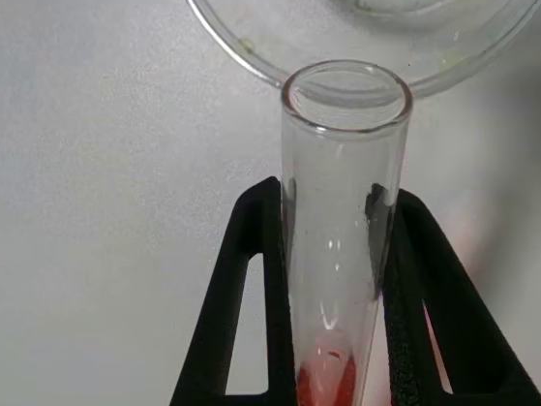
measured depth of pixel <68, 17> ... 210 millimeters.
pixel <56, 111> depth (from camera) ... 226 millimeters.
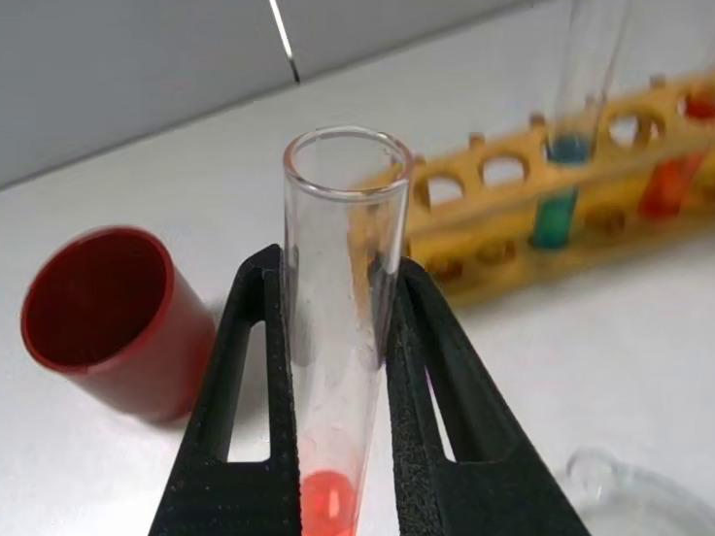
measured depth of pixel <141, 362> ... 285 millimeters.
the opaque dark red cup at <109, 319> depth (from camera) ... 349 millimeters.
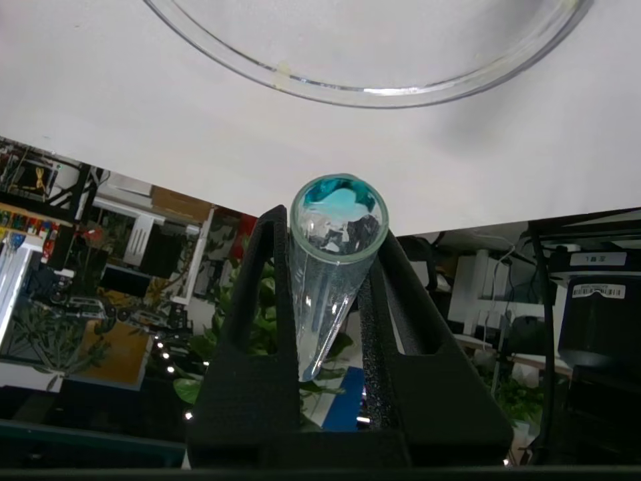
measured depth of pixel <338, 43> ... 166 millimeters.
pixel <104, 280> depth (from camera) ... 2536 millimeters.
